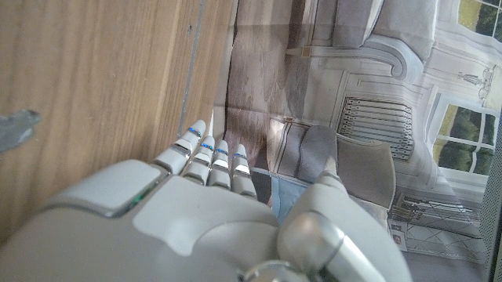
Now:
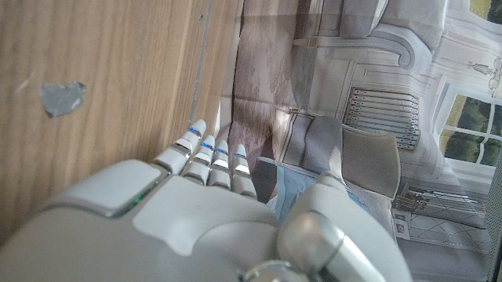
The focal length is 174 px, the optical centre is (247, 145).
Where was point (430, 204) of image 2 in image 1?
[426, 214]
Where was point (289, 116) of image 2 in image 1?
[283, 125]
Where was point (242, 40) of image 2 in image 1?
[235, 49]
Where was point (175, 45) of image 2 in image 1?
[159, 59]
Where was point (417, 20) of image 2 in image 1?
[408, 32]
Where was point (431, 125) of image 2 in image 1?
[424, 135]
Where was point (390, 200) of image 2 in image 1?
[386, 210]
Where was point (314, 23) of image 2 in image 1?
[308, 33]
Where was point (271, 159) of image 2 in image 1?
[265, 170]
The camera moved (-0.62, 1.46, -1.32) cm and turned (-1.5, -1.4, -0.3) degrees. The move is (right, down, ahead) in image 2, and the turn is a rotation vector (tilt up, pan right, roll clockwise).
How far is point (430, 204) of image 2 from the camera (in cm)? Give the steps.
Same point in image 1: (426, 214)
Lens distortion: small, but non-square pixels can throw off triangulation
Estimated depth ≈ 50.2 cm
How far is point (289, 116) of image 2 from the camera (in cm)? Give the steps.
Same point in image 1: (283, 125)
Lens distortion: small
Corrected for the turn = (283, 125) rotated by (1.5, 1.4, 0.3) degrees = (288, 120)
Disparity in y = 120 - 116 = 4 px, too small to triangulate
Estimated depth ≈ 55.7 cm
